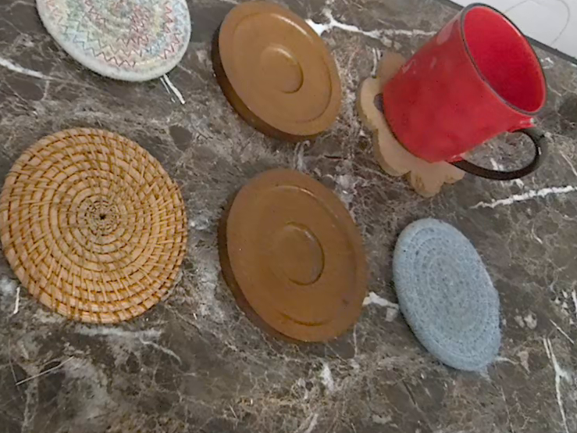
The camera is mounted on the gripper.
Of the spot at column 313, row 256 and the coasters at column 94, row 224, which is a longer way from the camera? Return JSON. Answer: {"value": "spot at column 313, row 256"}
